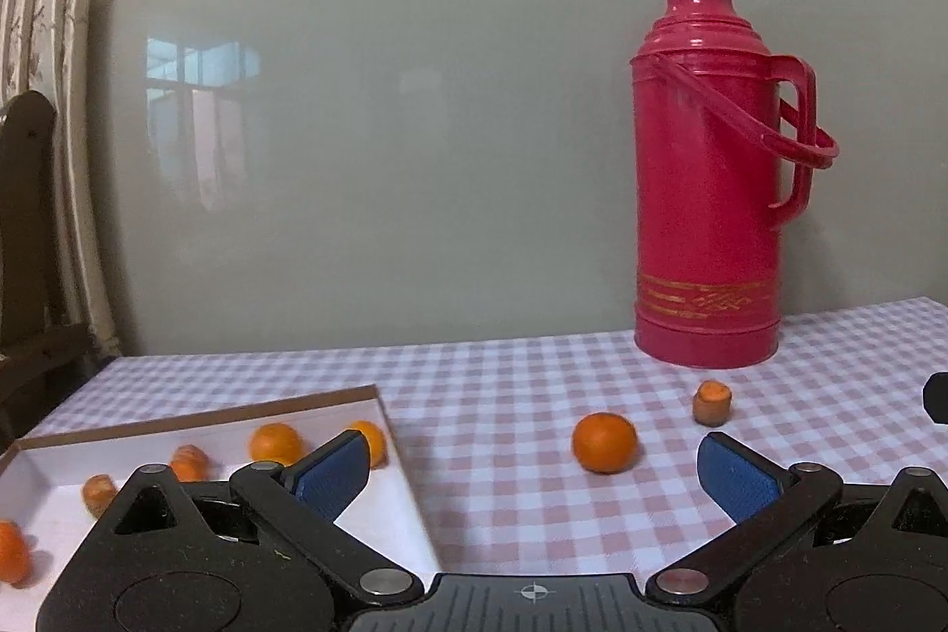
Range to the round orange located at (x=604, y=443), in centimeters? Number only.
30.2

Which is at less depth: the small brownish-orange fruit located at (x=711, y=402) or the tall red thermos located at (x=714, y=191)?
small brownish-orange fruit

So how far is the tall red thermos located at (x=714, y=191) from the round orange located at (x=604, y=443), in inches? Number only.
9.5

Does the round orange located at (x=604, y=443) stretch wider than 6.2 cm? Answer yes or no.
no

